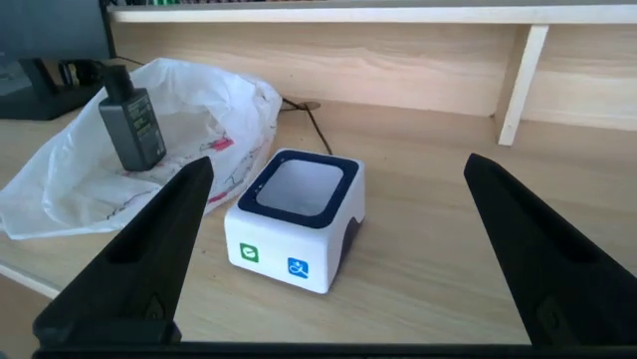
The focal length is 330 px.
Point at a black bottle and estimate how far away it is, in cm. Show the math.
Position in the image: (126, 113)
Opposite edges: (109, 67), (149, 168)
Span in the image = sqrt((149 - 109)^2 + (168 - 67)^2) = 109 px
Actual span ≈ 14.0 cm
Depth = focal length * actual span / span in the image = 330 * 14.0 / 109 = 42.4 cm
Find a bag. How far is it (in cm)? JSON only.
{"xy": [72, 194], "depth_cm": 40.0}
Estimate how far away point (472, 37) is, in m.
0.527
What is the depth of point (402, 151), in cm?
48.4
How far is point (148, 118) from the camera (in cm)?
47.4
